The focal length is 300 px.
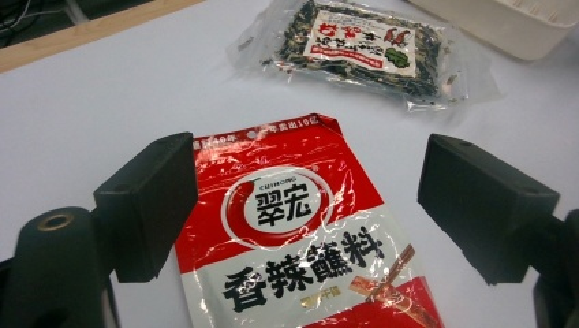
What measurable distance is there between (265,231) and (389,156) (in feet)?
0.426

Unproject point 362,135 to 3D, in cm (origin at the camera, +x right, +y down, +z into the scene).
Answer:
(6.8, -2.6, 27.4)

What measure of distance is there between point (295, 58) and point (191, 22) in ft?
0.482

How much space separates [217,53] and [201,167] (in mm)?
157

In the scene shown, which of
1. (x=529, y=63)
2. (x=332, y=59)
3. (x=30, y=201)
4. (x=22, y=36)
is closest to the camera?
(x=30, y=201)

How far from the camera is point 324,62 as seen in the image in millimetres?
306

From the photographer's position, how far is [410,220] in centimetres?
22.9

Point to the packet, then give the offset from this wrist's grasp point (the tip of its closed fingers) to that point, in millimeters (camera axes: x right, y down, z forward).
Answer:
(301, 231), offset (4, 53, 107)

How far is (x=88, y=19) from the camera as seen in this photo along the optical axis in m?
1.416

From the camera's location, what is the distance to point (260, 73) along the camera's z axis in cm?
31.1

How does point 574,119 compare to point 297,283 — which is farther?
point 574,119

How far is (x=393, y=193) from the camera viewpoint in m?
0.242

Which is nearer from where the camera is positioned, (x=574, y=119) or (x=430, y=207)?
(x=430, y=207)

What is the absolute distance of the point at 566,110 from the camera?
1.040 ft

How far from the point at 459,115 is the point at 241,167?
0.227 metres

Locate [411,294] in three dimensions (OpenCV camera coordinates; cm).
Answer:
(7.8, 8.3, 18.8)

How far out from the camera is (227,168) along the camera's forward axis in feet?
0.768

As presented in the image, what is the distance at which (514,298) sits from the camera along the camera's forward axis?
0.662ft
